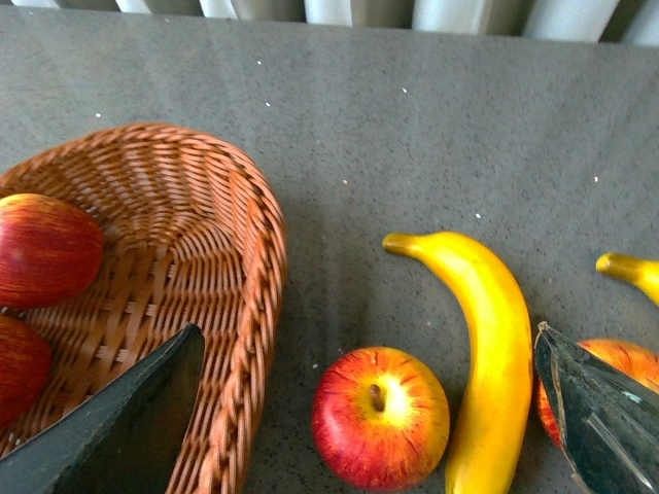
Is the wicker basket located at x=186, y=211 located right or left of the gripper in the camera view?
left
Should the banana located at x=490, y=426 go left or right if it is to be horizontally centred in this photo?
left
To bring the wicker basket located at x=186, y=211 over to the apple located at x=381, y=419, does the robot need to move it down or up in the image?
down
